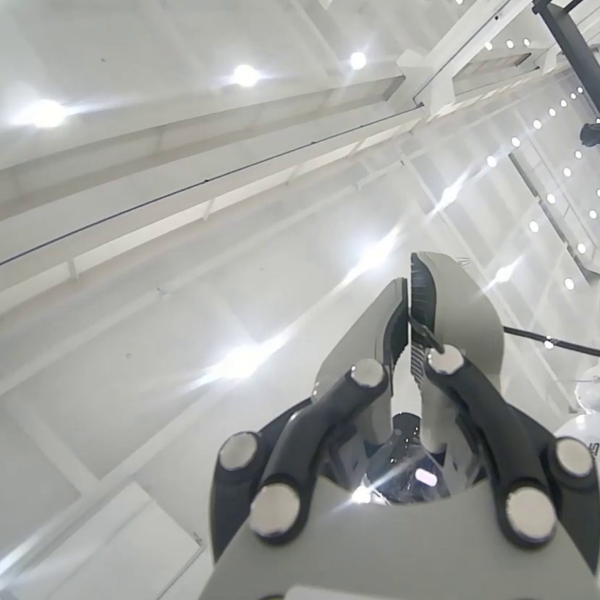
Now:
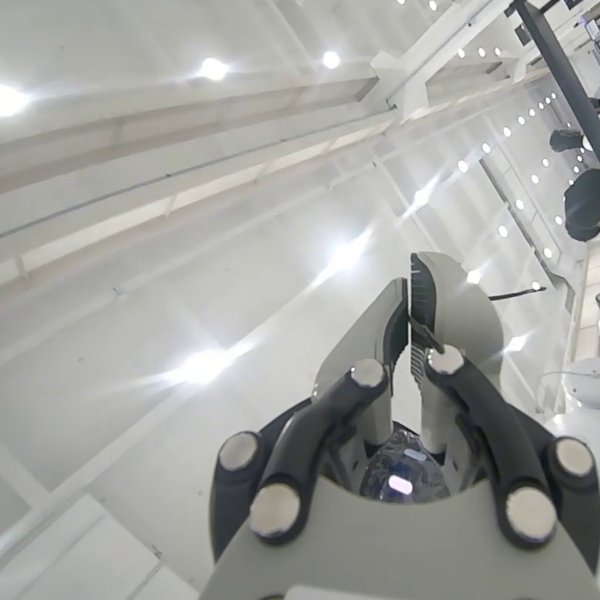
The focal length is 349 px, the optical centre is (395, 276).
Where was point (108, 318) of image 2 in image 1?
[152, 316]
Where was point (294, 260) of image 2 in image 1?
[324, 259]
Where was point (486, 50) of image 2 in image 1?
[515, 41]
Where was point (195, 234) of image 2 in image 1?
[231, 235]
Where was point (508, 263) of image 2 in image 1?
[539, 259]
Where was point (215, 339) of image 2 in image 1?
[251, 336]
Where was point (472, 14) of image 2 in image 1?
[499, 7]
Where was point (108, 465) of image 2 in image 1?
[153, 453]
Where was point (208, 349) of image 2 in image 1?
[245, 345]
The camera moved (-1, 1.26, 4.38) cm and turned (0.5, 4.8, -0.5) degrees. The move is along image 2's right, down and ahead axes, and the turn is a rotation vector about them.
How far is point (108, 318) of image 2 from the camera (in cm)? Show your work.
Same point in image 1: (152, 316)
Lens distortion: too large to triangulate
Depth ≈ 272.6 cm
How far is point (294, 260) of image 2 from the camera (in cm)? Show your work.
Same point in image 1: (324, 259)
Lens distortion: small
Without the rotation = (324, 259) rotated by (-0.5, -4.8, 0.5) degrees = (293, 261)
Shift in x = 293 − 294 = -1 px, too small to triangulate
Depth ≈ 382.1 cm
